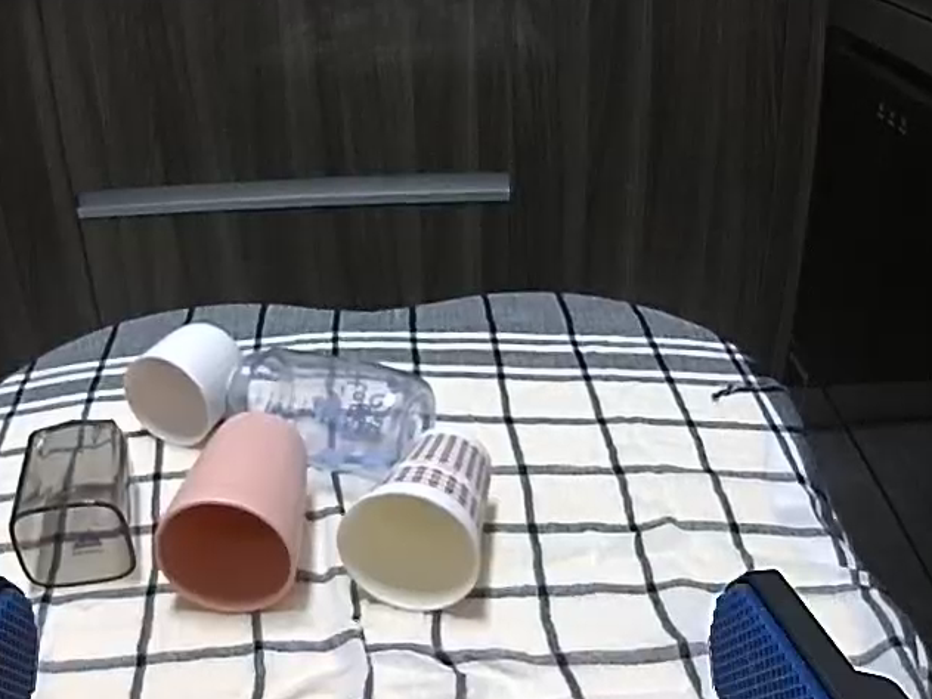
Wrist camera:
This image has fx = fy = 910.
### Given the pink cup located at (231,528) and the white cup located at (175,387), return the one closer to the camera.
the pink cup

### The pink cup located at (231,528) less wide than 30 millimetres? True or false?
false

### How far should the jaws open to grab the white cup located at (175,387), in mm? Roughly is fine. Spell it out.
seventy millimetres

